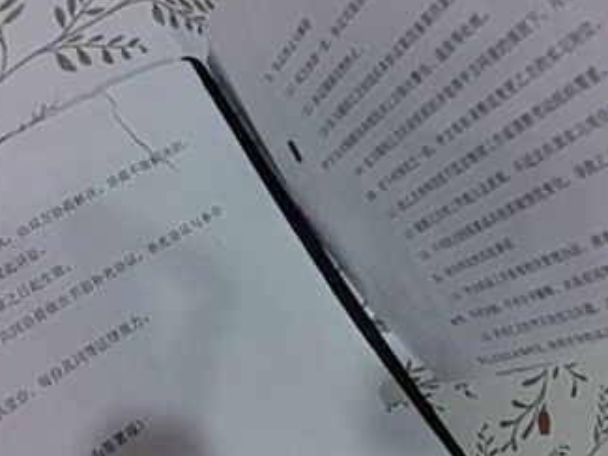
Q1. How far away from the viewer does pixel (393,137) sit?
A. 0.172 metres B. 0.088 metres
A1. A. 0.172 metres

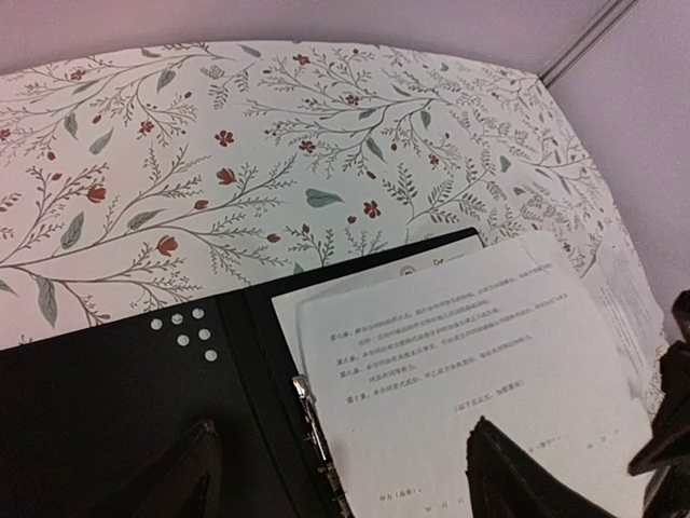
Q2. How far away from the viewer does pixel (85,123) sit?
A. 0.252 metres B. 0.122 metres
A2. A. 0.252 metres

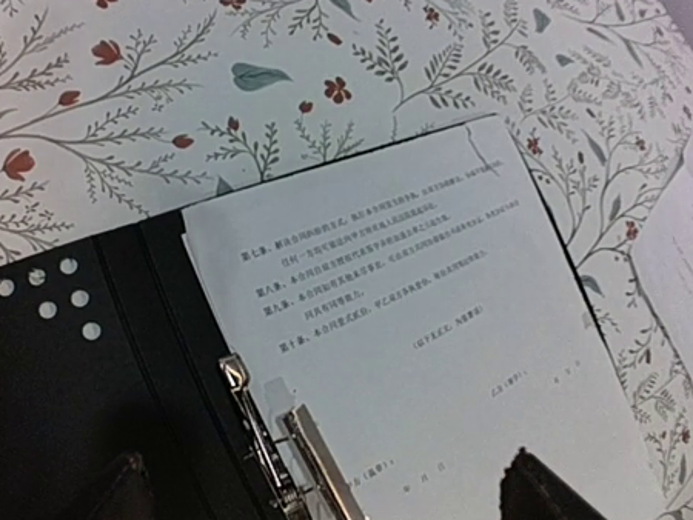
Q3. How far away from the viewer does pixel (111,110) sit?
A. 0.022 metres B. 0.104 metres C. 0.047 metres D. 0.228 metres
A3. D. 0.228 metres

